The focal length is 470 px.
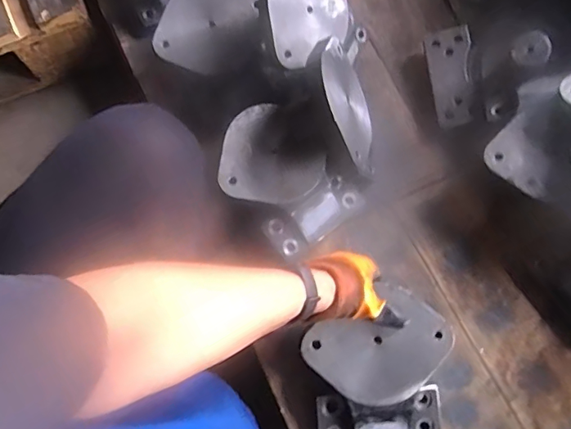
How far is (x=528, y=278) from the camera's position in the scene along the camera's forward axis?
618 mm

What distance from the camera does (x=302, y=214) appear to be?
615 millimetres

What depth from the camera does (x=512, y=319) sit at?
61.8 cm

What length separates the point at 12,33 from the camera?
2.451ft

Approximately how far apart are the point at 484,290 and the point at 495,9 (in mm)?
420

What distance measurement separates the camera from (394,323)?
1.754 ft

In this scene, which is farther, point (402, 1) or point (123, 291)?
point (402, 1)

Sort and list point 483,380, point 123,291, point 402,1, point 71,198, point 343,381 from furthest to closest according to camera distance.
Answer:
1. point 402,1
2. point 483,380
3. point 343,381
4. point 71,198
5. point 123,291

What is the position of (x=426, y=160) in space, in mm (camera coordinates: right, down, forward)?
(210, -81, 698)

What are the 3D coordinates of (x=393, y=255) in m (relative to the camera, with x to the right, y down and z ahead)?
(0.157, 0.060, 0.680)

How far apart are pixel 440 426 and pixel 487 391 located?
0.247 ft

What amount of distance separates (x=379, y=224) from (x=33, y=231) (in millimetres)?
465

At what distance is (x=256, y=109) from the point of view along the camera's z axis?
0.623 meters

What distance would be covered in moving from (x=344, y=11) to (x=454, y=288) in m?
0.419

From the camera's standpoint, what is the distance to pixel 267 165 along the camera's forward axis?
0.615m

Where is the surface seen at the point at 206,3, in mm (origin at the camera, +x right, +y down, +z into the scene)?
(-112, -299, 664)

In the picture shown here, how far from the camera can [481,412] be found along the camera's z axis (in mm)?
586

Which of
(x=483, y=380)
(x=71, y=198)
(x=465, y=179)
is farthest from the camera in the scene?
(x=465, y=179)

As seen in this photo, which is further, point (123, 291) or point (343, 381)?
point (343, 381)

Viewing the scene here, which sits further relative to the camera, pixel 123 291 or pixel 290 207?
pixel 290 207

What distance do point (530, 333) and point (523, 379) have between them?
5.9cm

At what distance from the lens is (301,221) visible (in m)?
0.616

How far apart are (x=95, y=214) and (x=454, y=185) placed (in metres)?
0.496
